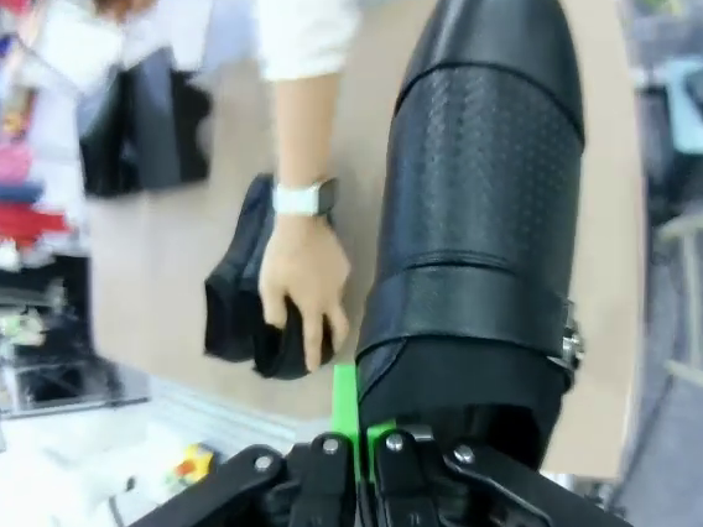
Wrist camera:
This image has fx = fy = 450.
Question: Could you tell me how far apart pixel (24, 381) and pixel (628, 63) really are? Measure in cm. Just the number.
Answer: 408.4

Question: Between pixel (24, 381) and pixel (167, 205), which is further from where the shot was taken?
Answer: pixel (24, 381)

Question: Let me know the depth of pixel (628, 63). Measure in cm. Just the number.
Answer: 37.7

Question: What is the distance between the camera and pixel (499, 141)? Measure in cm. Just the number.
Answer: 13.1

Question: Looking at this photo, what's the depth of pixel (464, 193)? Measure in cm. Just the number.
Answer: 13.0

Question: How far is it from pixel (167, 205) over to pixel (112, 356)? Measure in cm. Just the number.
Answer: 45.0

